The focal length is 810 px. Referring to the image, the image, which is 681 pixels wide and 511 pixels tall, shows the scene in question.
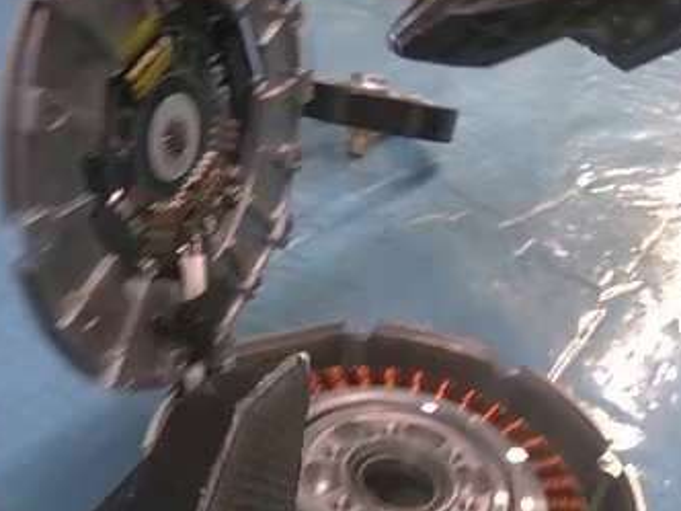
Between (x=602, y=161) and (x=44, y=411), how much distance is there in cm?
30.9

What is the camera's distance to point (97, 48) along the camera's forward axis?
12.3 cm

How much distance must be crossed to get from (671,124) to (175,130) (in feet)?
1.374

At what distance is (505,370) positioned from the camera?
18.3 centimetres

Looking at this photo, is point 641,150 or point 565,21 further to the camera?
point 641,150

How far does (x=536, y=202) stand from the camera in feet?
1.160

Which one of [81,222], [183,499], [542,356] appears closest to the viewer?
[183,499]

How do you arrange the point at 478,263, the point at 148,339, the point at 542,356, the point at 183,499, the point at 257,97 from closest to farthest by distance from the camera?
1. the point at 183,499
2. the point at 148,339
3. the point at 257,97
4. the point at 542,356
5. the point at 478,263

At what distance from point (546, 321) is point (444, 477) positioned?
0.125m

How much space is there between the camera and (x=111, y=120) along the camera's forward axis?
0.438ft

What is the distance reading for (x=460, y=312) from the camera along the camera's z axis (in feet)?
0.869

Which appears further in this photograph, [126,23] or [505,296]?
[505,296]

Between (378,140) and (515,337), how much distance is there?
156 mm

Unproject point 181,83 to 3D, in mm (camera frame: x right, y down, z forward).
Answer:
(-28, -31, 152)

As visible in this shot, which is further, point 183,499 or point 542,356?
point 542,356

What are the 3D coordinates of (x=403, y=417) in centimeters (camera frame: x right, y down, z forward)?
(1.4, 3.4, 16.8)

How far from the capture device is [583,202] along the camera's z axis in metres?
0.362

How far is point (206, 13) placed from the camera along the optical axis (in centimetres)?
15.2

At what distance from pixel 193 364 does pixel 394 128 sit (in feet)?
0.671

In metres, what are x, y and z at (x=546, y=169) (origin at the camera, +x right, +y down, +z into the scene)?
(0.102, -0.042, 0.391)

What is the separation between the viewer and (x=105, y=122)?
13.1 cm

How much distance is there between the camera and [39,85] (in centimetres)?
11.0

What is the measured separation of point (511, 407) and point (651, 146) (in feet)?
1.035
